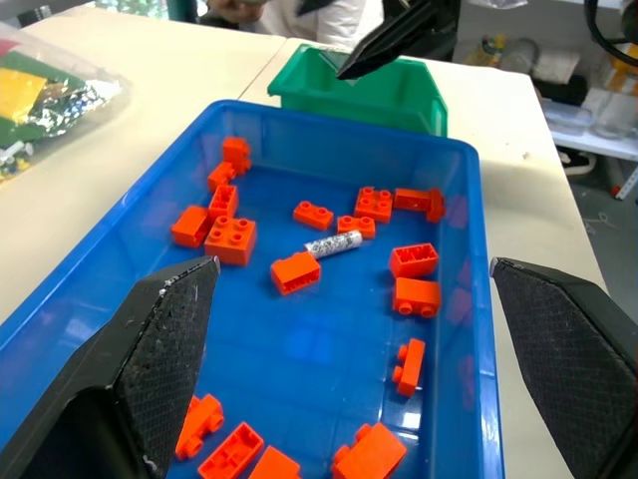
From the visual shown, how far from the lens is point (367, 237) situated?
0.320 metres

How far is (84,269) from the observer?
0.724 ft

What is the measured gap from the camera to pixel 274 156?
37.5 centimetres

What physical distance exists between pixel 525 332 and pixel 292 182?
30.1 cm

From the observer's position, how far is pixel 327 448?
209mm

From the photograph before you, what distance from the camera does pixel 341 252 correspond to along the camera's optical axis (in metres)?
0.309

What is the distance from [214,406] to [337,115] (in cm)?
25.7

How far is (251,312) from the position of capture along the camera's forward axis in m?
0.265

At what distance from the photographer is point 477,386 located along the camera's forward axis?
18.2 centimetres

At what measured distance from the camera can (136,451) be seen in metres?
0.061

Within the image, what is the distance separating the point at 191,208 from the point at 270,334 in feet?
0.409

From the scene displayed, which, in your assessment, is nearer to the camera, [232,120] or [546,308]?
[546,308]

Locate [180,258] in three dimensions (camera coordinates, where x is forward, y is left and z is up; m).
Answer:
(0.294, 0.101, -0.014)

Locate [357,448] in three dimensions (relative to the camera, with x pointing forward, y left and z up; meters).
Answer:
(0.186, -0.019, -0.098)

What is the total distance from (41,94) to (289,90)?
0.259m

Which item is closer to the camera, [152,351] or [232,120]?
[152,351]

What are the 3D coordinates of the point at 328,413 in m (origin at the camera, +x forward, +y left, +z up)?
(0.222, -0.006, -0.097)

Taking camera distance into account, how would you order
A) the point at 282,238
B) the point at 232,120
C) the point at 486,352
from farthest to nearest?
the point at 232,120 → the point at 282,238 → the point at 486,352

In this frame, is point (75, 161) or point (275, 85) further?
point (75, 161)

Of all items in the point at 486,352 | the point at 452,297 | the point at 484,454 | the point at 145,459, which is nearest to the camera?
the point at 145,459

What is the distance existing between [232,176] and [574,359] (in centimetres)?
32.7

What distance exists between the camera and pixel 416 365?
0.755 feet
